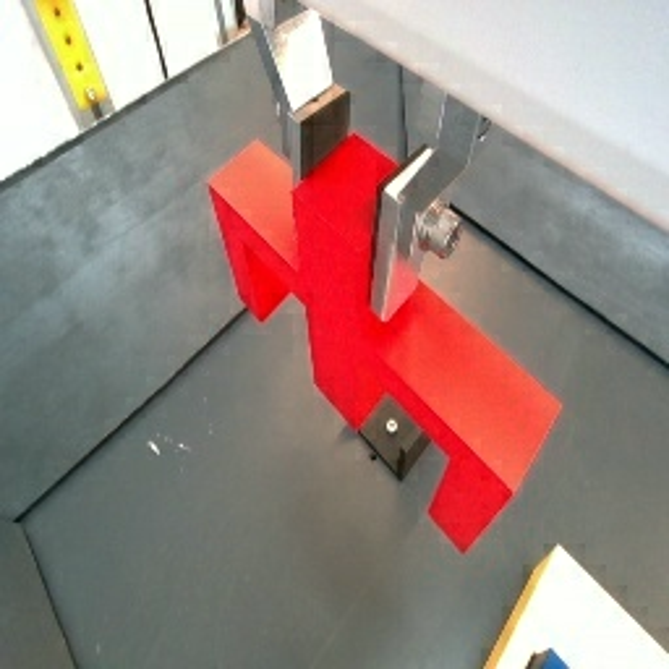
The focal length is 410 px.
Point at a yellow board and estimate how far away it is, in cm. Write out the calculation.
Location: (61, 22)
Edge pixels: (58, 56), (87, 44)
Span in pixels = √((87 - 58)² + (56 - 44)²) = 31 px
Physical span ≈ 3.4 cm
Depth = focal length · physical span / span in pixels = 410 · 3.4 / 31 = 45.0 cm
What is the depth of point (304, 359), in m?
0.453
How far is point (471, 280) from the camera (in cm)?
49.0
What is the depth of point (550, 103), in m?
0.063
